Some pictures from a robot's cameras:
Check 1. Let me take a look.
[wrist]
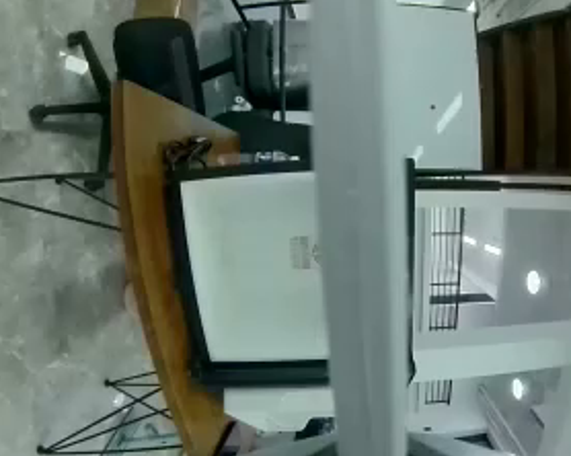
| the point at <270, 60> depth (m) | 2.35 |
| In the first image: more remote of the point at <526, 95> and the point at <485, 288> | point at <485, 288> |
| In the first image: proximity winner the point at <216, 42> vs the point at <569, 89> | point at <569, 89> |
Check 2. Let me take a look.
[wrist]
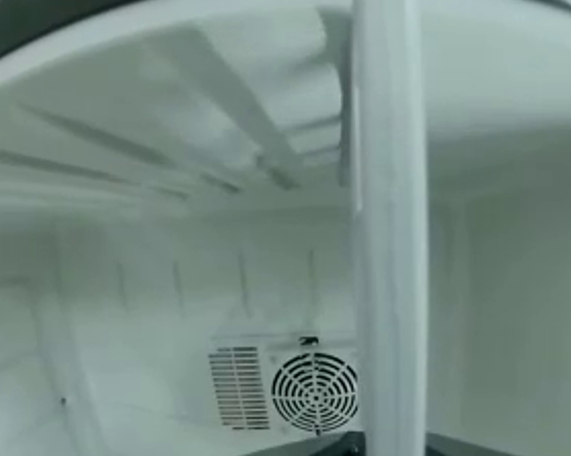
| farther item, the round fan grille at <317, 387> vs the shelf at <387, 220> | round fan grille |
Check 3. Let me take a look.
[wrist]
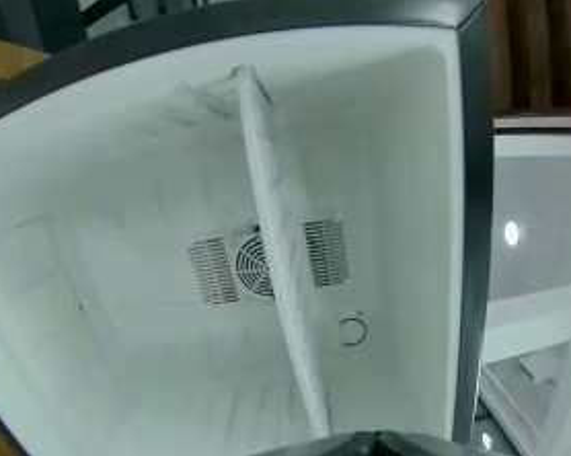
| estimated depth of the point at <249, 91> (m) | 0.18 |
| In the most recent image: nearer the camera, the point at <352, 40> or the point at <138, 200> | point at <352, 40> |
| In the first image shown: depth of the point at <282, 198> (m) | 0.77 |
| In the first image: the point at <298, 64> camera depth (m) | 2.38 |
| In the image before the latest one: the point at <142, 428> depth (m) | 0.28 |
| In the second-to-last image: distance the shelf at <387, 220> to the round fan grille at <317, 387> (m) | 0.24 |
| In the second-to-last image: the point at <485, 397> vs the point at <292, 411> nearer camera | point at <485, 397> |
